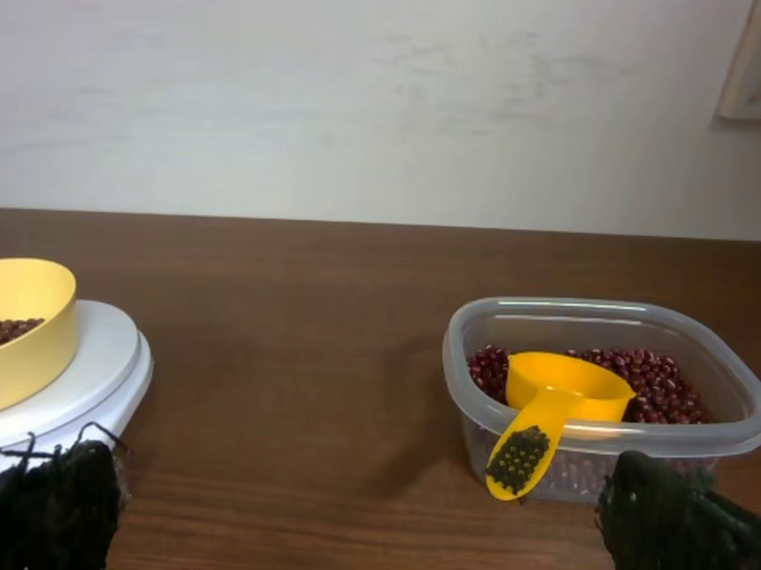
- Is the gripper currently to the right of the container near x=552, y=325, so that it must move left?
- no
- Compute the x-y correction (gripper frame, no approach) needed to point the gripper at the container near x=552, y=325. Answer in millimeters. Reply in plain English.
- Aligning the claw with the container near x=552, y=325 in the gripper's own frame takes 119mm right and 91mm down.
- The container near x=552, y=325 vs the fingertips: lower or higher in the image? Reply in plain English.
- In the image, the container near x=552, y=325 appears higher than the fingertips.
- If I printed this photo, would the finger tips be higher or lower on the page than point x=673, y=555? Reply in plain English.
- In the photo, the finger tips appear higher than point x=673, y=555.
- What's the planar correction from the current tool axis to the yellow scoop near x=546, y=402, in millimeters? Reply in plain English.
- The in-plane displacement from the gripper axis to the yellow scoop near x=546, y=402 amounts to 85mm right and 83mm down.
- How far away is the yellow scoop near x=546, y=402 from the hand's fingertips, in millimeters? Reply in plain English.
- From the fingertips, the distance to the yellow scoop near x=546, y=402 comes to 175mm.
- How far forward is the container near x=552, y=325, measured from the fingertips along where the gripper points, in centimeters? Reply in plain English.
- Only counting the approach direction, the container near x=552, y=325 is forward of the fingertip plane by 22.1cm.
